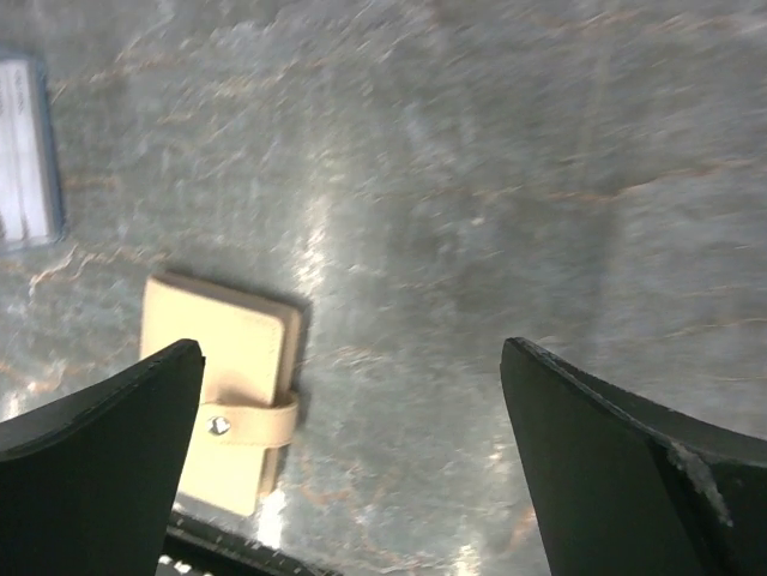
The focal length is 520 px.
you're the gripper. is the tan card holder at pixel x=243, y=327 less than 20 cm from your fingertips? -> yes
